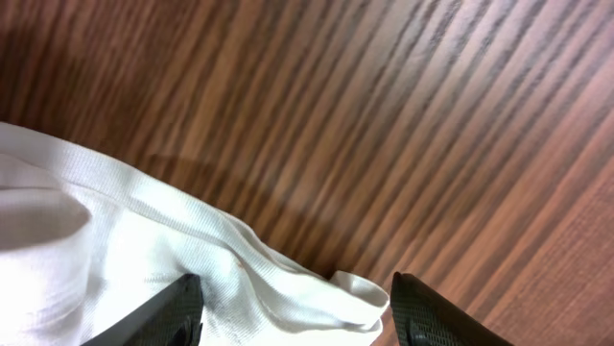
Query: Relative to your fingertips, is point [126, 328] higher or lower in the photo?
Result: lower
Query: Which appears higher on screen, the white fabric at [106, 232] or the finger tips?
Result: the white fabric at [106, 232]
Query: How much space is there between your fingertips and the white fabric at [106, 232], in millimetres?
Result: 58 millimetres
